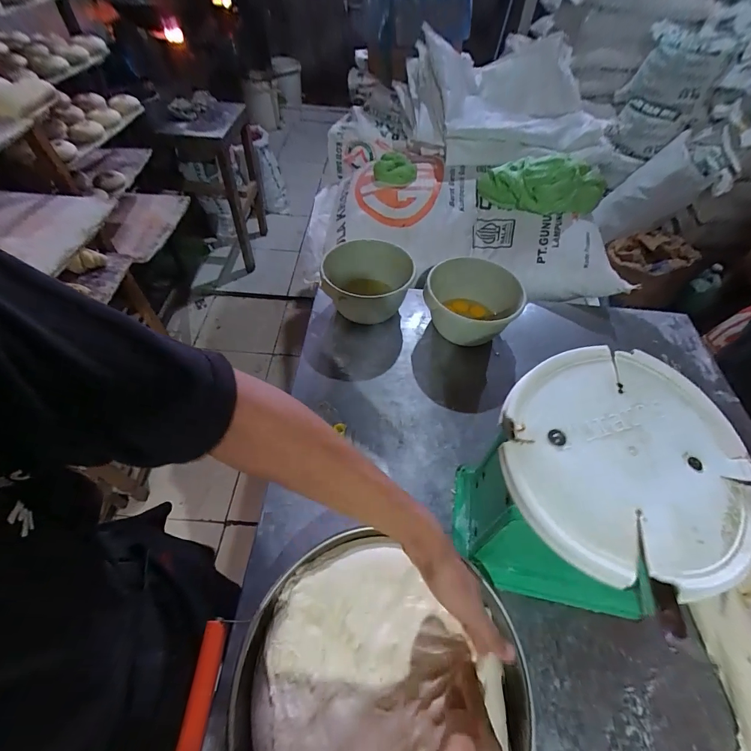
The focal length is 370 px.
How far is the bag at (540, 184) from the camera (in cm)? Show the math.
Opposite edges: (476, 183), (606, 186)
Actual span ≈ 33.3 cm
Span in pixels = √((606 − 476)² + (186 − 183)²) = 130 px
Distance from the camera = focal length × actual span / span in pixels = 370 × 33.3 / 130 = 94.8 cm
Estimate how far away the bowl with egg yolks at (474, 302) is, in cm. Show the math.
Opposite edges: (424, 300), (527, 300)
Actual span ≈ 22.0 cm
Span in pixels = 527 − 424 = 103 px
Distance from the camera = focal length × actual span / span in pixels = 370 × 22.0 / 103 = 79.0 cm
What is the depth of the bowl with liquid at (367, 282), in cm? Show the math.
Opposite edges: (319, 276), (415, 276)
Actual span ≈ 20.8 cm
Span in pixels = 415 − 319 = 96 px
Distance from the camera = focal length × actual span / span in pixels = 370 × 20.8 / 96 = 80.2 cm
